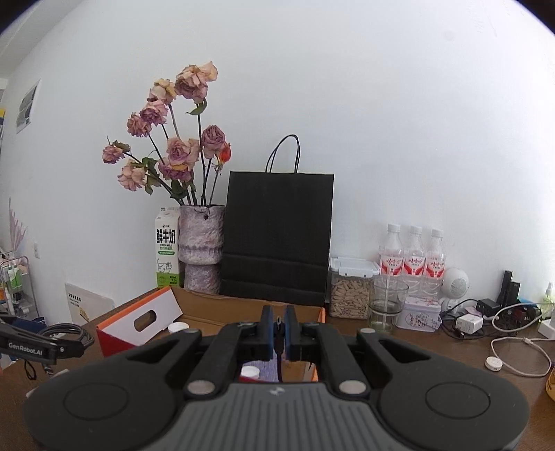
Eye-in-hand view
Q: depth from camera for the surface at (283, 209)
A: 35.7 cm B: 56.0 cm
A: B
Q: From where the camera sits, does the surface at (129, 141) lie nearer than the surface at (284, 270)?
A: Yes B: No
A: B
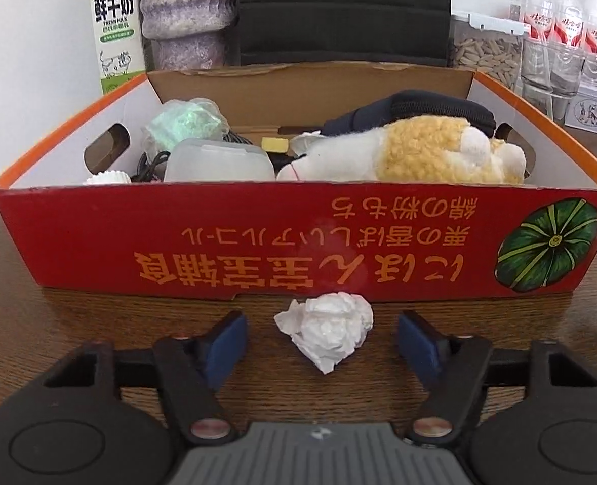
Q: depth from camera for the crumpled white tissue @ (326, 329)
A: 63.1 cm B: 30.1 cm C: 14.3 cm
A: C
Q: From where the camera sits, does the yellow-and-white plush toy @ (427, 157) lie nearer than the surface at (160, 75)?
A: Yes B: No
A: A
